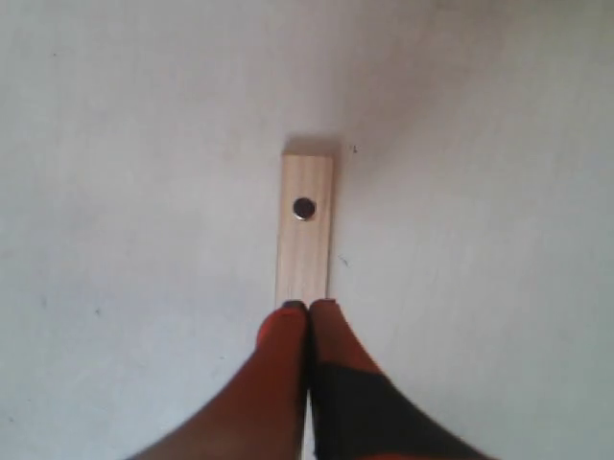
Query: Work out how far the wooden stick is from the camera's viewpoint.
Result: 16.6 cm
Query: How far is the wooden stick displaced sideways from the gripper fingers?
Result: 0.2 cm left
